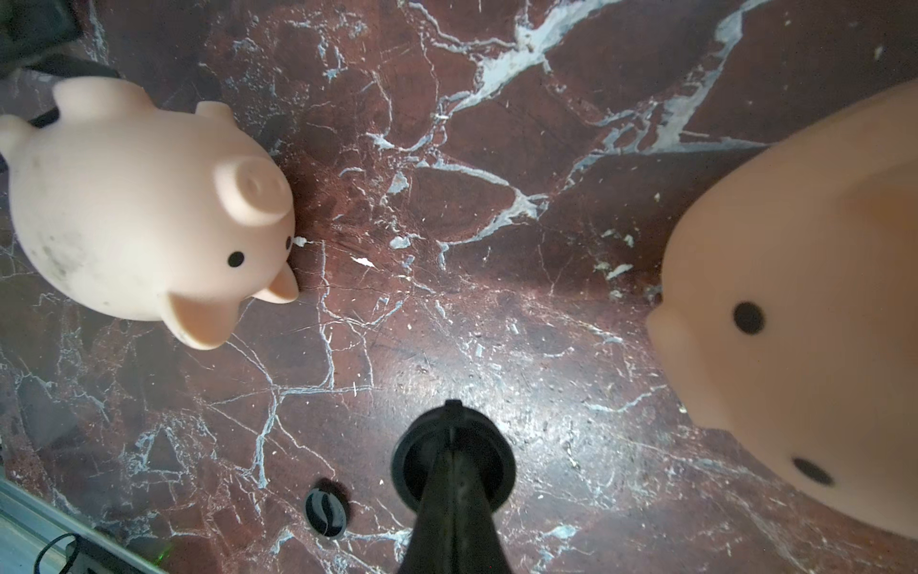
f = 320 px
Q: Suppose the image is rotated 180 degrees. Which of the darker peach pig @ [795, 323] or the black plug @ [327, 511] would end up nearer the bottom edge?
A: the darker peach pig
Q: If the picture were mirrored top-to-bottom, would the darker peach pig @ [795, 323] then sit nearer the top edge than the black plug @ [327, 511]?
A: no
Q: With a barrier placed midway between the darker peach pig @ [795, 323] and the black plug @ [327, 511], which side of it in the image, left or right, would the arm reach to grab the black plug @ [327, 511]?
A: left
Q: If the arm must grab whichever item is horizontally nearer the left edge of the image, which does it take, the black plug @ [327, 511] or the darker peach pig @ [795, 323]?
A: the black plug
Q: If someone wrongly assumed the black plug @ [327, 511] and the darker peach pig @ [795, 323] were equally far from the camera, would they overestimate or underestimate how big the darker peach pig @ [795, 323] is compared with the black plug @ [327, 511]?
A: overestimate
